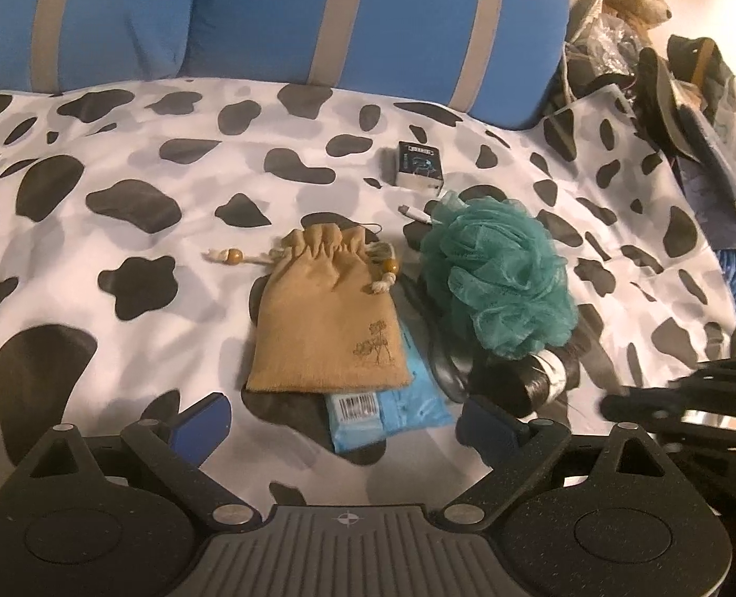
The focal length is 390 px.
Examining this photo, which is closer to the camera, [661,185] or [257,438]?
[257,438]

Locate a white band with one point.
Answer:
[555, 374]

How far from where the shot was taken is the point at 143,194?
0.937 feet

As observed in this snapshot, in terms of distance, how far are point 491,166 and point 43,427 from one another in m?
0.533

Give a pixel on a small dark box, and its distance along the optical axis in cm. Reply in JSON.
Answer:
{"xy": [418, 164], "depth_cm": 40.9}

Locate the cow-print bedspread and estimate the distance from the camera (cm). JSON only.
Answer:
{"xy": [87, 252], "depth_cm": 23.3}

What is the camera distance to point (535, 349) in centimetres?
25.8

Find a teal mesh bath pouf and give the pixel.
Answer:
[500,273]

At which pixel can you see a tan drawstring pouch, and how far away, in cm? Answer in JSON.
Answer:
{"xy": [329, 321], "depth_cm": 24.6}

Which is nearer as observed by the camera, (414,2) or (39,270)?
(39,270)

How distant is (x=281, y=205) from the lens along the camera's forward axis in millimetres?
336

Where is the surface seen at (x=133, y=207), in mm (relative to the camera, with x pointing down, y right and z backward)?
(-77, -192, -276)

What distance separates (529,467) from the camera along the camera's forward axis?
74 mm

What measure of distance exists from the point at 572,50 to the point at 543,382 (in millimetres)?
665

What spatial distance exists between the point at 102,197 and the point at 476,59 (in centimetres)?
54.0

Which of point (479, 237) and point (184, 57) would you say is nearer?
point (479, 237)

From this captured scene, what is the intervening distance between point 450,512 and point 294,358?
0.175 meters

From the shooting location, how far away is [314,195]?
0.359 meters

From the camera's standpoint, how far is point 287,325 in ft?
0.788

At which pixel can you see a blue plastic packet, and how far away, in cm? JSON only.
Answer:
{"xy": [381, 410], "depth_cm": 23.2}

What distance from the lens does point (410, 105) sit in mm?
515

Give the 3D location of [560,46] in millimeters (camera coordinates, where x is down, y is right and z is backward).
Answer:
(-449, 347, -528)

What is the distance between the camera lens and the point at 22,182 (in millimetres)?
240
